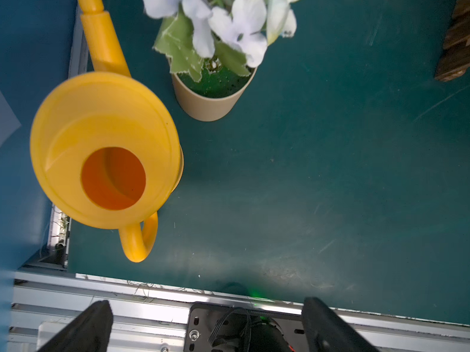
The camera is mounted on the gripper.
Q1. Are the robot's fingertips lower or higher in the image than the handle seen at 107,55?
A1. lower

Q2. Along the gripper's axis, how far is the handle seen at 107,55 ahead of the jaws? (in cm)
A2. 8

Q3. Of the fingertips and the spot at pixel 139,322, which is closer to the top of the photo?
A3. the fingertips

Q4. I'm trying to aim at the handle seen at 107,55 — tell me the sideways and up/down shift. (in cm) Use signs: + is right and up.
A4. (-6, +10)

